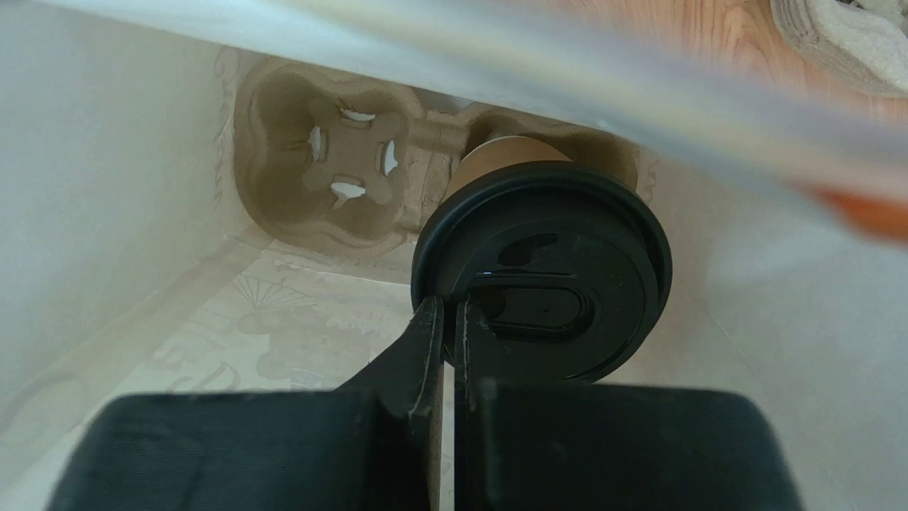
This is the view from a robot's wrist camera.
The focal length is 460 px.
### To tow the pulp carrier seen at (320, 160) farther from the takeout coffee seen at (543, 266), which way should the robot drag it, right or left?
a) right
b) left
b) left

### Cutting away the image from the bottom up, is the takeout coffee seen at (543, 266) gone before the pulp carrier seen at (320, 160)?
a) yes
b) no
a) yes

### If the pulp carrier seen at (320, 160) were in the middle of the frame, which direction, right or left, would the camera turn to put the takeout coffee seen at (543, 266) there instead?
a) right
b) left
a) right

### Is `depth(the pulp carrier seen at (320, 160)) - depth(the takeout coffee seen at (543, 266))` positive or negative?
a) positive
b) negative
a) positive

